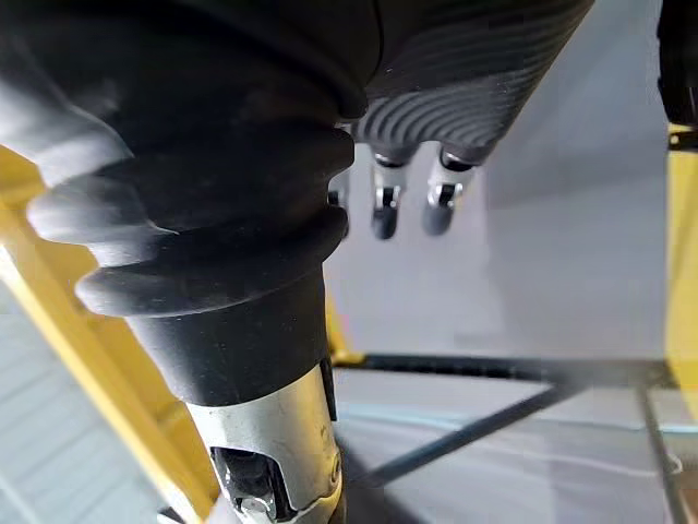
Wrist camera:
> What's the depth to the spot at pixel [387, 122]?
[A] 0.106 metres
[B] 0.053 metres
A
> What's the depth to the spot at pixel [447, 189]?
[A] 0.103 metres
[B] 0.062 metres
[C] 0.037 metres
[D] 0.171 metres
D
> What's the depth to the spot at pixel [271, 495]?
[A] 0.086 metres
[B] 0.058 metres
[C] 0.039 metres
A
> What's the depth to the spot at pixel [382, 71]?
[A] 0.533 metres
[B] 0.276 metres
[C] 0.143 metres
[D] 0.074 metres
D
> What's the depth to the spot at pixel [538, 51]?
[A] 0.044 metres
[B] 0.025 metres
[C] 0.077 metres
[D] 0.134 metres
C
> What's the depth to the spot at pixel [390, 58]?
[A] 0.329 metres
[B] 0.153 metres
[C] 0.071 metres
C
